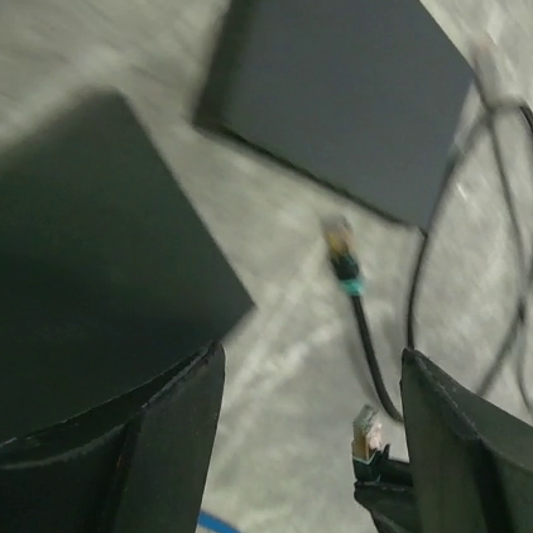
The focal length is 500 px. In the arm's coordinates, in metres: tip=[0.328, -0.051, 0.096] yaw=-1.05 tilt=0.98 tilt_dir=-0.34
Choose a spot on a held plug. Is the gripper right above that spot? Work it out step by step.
Held plug: pixel (368, 432)
Where the gripper would land: (196, 311)
Error right in the picture ≈ 0.038 m
Error up in the picture ≈ -0.047 m
Picture right, in the arm's axes = (cos(yaw), sin(yaw)) = (cos(-1.05), sin(-1.05)) = (0.498, -0.867)
Picture up, in the arm's axes = (-sin(yaw), cos(yaw)) = (0.867, 0.498)
Move = error right * picture right + error up * picture up = 0.038 * (0.498, -0.867) + (-0.047) * (0.867, 0.498) = (-0.022, -0.056) m
Goal = tip + move = (0.328, -0.051) + (-0.022, -0.056) = (0.306, -0.107) m
Length of the move = sqrt((-0.022)^2 + (-0.056)^2) = 0.060 m
Lined up (within 0.02 m)? 0.060 >= 0.02, so no
